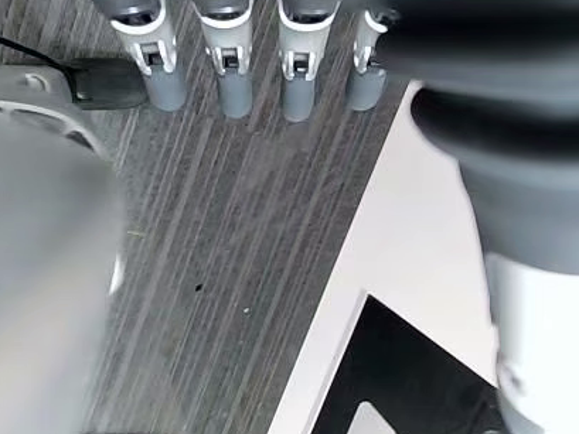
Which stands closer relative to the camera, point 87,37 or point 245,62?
point 245,62

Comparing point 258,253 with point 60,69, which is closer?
point 60,69

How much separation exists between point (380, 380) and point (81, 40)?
642 millimetres

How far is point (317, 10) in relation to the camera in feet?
0.38

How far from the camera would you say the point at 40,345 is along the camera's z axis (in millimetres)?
136

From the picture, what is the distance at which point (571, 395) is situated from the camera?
0.07m

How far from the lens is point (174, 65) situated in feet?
0.49

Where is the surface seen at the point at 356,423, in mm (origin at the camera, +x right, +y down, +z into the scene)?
(102, 317, 692)

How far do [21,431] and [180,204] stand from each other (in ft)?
1.90

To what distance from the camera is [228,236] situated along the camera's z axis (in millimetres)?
742

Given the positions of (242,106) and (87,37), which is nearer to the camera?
(242,106)

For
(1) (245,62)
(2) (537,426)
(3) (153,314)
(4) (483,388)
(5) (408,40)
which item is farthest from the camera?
(3) (153,314)

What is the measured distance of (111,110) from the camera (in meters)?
0.61

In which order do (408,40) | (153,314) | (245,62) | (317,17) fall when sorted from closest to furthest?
(408,40), (317,17), (245,62), (153,314)

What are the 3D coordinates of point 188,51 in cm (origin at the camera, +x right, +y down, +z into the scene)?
(-14.6, -24.1, 62.4)

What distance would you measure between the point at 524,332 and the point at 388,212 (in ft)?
2.32

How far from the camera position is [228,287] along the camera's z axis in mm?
774

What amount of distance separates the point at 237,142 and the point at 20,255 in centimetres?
56.7

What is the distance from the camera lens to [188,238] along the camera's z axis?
71.6cm

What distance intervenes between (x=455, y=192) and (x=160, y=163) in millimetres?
440

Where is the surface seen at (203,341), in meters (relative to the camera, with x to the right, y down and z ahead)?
(-0.154, 0.219, 0.790)

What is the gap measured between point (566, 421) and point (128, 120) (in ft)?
2.09

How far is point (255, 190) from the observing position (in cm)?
73.4
